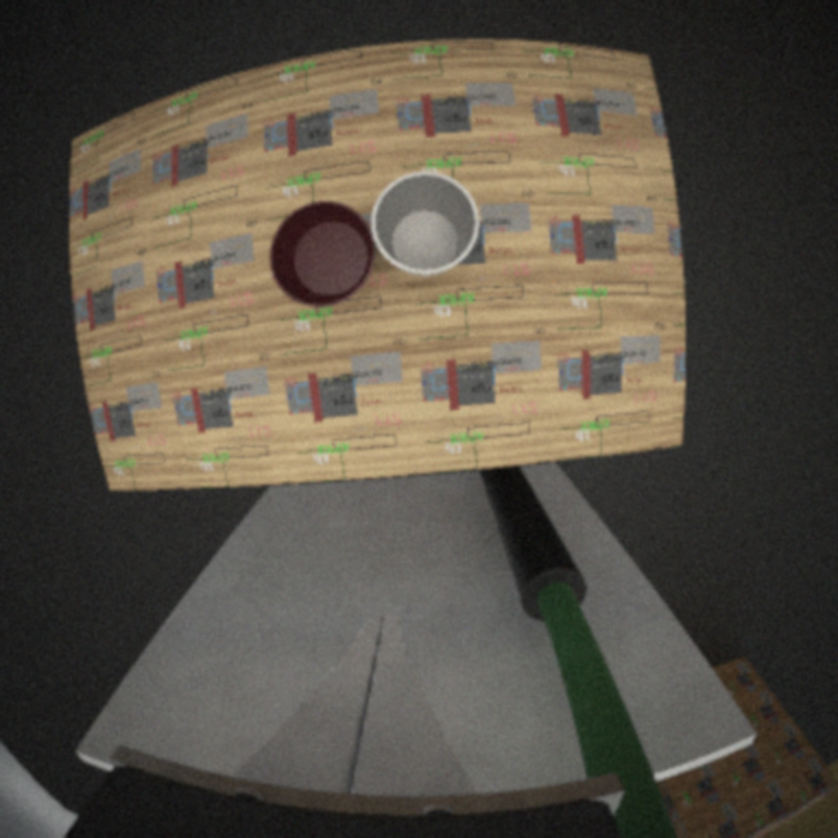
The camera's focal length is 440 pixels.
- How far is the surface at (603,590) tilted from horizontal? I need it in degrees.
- 90 degrees.
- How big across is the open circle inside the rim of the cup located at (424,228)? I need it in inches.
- 3 in.
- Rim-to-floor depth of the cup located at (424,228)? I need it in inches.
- 4 in.
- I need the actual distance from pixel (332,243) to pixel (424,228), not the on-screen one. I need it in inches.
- 4 in.
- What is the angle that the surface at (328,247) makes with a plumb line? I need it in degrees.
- 90 degrees.
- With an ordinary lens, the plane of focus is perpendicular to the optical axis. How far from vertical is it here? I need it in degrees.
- 76 degrees.
